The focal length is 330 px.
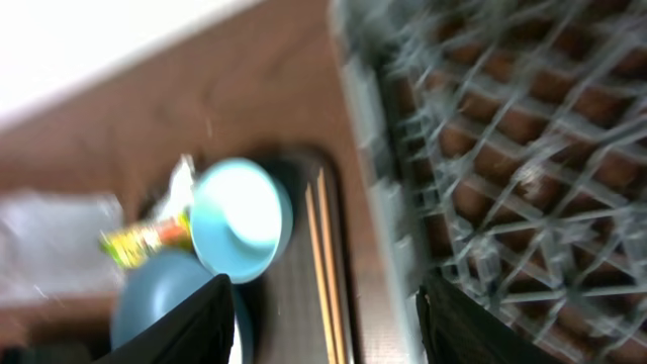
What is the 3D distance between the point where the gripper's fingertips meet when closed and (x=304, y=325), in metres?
0.285

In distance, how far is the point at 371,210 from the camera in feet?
1.086

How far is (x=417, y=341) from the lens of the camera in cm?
21.5

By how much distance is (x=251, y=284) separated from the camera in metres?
0.385

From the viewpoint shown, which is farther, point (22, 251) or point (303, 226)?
point (22, 251)

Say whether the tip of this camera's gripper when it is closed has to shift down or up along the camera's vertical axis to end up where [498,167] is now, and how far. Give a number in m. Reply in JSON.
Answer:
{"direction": "up", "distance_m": 0.046}

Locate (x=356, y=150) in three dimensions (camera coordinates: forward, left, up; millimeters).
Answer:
(342, -37, 32)

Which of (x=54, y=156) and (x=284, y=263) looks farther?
(x=54, y=156)

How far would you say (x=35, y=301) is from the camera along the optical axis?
0.579 metres

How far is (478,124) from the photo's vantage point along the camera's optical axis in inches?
11.34

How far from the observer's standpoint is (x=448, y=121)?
0.297 m

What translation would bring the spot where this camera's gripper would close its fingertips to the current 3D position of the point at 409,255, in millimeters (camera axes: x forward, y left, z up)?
(151, -67, -21)

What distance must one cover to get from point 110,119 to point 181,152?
17.3 centimetres

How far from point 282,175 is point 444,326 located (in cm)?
31.2

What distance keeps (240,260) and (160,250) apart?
0.113 m

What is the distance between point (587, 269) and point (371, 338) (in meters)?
0.192

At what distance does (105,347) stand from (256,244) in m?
0.295

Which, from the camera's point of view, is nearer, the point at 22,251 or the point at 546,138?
the point at 546,138

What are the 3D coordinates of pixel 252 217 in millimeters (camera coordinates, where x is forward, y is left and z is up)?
(384, 80, -44)

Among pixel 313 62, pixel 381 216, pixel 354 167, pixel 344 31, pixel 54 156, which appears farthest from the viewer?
pixel 54 156

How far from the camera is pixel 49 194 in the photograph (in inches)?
22.90

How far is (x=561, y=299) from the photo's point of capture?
0.816 feet

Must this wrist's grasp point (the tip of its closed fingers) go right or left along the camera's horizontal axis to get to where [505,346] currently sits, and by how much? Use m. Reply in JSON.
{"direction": "right", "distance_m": 0.032}

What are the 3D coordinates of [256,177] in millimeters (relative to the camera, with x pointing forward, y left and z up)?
(344, 67, 3)

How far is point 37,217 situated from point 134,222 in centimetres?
25.6

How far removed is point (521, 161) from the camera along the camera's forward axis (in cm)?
27.2

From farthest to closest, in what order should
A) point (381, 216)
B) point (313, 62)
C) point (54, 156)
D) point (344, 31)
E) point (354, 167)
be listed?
point (54, 156) → point (313, 62) → point (354, 167) → point (344, 31) → point (381, 216)
